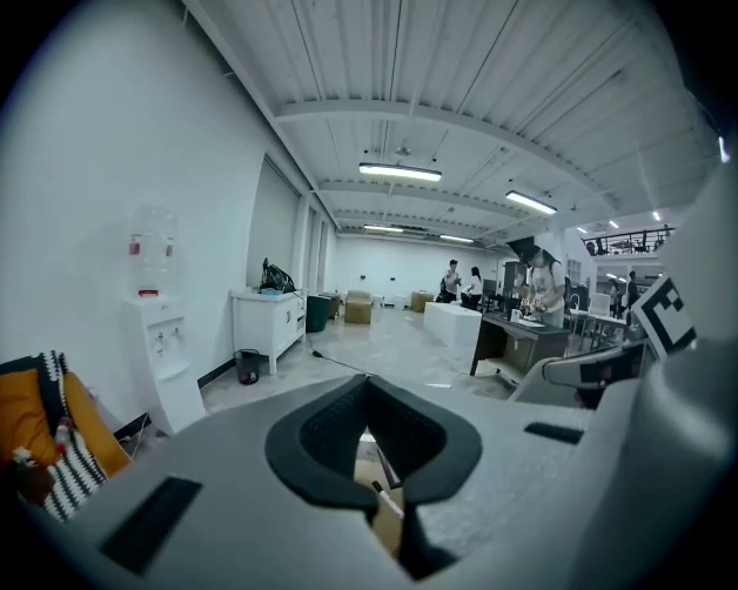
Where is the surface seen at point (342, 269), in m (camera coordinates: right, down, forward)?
(-0.734, -0.702, 4.857)

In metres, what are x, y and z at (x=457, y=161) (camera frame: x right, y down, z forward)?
(1.338, -1.987, 2.119)

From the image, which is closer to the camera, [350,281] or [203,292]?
[203,292]

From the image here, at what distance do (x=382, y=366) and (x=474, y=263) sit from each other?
450.9cm

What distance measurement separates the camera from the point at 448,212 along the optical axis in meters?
4.059

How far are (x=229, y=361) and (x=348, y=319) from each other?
2.547 metres

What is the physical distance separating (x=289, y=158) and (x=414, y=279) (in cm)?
403.5

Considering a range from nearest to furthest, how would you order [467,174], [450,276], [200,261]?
1. [200,261]
2. [467,174]
3. [450,276]

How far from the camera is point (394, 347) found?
2664mm

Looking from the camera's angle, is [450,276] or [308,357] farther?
[450,276]

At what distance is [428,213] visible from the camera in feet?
14.188

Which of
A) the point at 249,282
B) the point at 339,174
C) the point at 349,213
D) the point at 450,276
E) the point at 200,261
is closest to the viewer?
the point at 200,261

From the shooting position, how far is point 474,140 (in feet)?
5.252

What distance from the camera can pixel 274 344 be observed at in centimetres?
155.9

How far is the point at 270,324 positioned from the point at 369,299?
2.799 metres

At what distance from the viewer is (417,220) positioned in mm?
4537

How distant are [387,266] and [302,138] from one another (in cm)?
357.3

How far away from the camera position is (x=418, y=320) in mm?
4691

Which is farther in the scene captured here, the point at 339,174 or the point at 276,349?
the point at 339,174

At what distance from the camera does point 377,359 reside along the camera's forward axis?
2210mm

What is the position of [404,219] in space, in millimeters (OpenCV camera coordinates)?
(976, -2053, 4540)

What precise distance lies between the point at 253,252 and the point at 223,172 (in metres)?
1.039

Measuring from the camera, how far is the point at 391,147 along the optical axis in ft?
6.728
